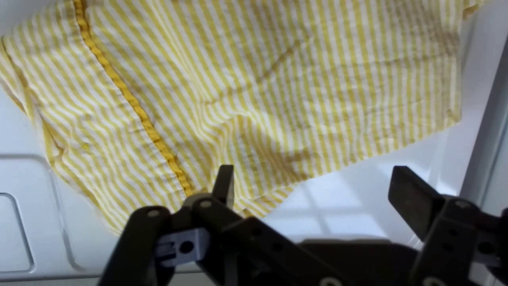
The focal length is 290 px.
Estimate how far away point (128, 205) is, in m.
0.269
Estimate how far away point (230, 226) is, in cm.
9.5
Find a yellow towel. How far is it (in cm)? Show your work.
Pixel: (166, 88)
Edges: (28, 116), (460, 116)
Apparent span = 460 - 28 = 432 px
Real span ≈ 36.8 cm
Distance from the camera = focal length · real span / apparent span = 290 · 36.8 / 432 = 24.7 cm
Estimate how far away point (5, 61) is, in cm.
21.2
